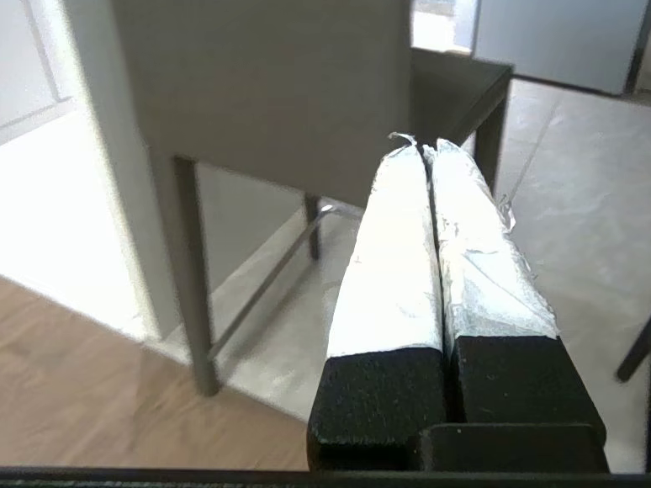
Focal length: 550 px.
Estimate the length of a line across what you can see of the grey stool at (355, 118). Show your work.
Actual span ≈ 53.1 cm
Opposite edges: (152, 164), (508, 84)
Apparent span = √((508 − 152)² + (164 − 84)²) = 365 px
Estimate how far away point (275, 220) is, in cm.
141.2
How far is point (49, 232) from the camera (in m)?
1.397
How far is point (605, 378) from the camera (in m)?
1.079
